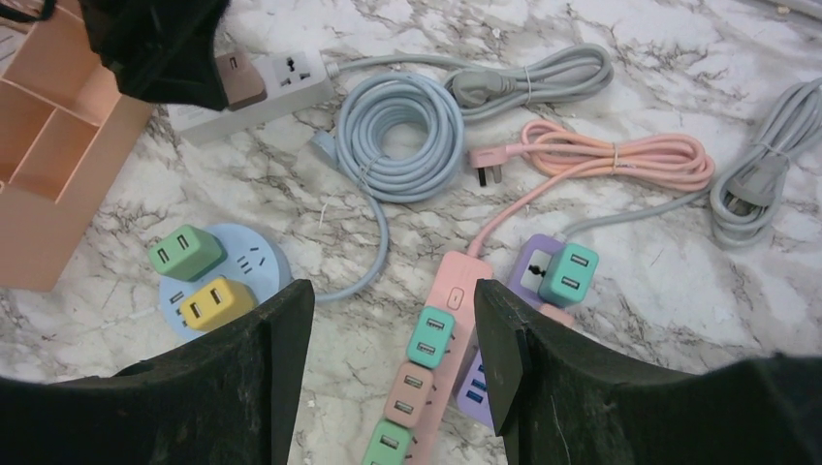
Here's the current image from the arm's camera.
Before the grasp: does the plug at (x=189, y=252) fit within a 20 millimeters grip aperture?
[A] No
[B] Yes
[A]
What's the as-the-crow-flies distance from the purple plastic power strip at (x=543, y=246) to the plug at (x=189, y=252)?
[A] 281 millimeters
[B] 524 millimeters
[A]
